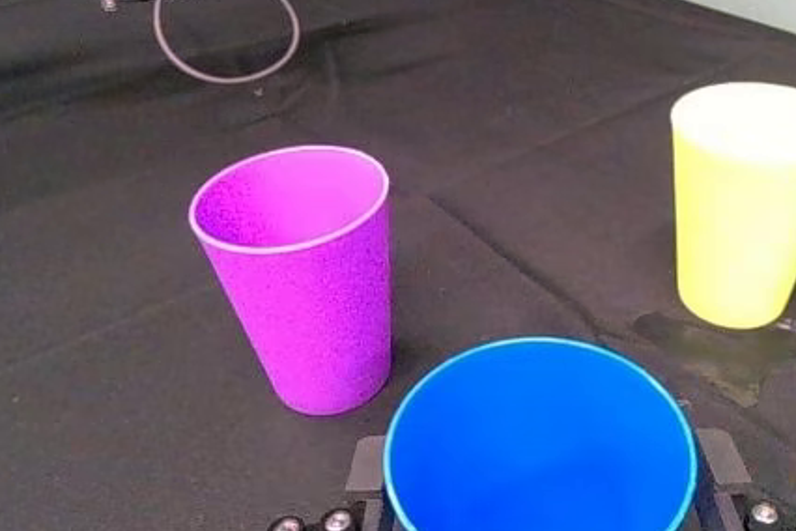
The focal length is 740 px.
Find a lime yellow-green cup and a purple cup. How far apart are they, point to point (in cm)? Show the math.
Lime yellow-green cup: pixel (761, 148), depth ≈ 25.0 cm
Purple cup: pixel (292, 223), depth ≈ 27.3 cm
Gap across the image ≈ 16.8 cm
Depth gap = 27.3 - 25.0 = 2.3 cm
Straight-line distance = √(gap across the image² + depth gap²) = √(16.8² + 2.3²) = 17.0 cm
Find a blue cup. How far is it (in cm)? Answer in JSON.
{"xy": [540, 460], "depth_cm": 18.6}
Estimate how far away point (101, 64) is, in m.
0.562
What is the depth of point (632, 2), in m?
0.626
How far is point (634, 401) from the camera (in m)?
0.171
